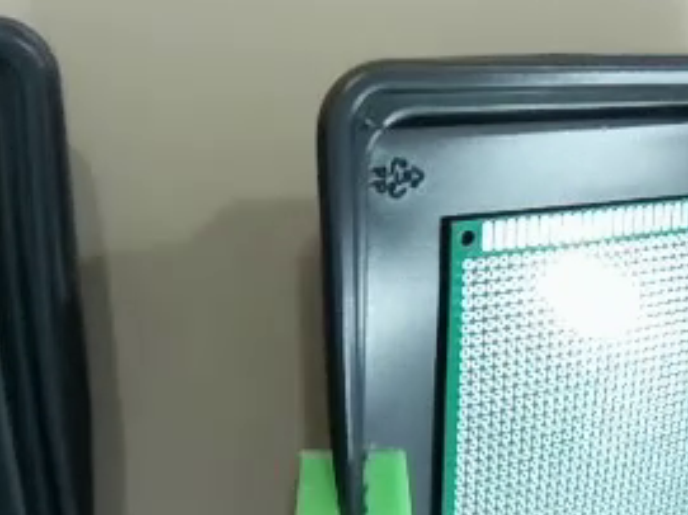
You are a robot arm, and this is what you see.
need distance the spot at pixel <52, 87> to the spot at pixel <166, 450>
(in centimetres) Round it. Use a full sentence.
From the spot at pixel <52, 87> to the spot at pixel <166, 450> it is 8 cm.
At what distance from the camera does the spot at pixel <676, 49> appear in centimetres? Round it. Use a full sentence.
Seen from the camera, the spot at pixel <676, 49> lies at a depth of 20 cm.
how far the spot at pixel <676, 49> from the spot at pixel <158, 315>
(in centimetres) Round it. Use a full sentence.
distance from the spot at pixel <676, 49> to the spot at pixel <158, 315> is roughly 13 cm
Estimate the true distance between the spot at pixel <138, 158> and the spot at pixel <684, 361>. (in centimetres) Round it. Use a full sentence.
The direct distance between the spot at pixel <138, 158> and the spot at pixel <684, 361> works out to 11 cm.
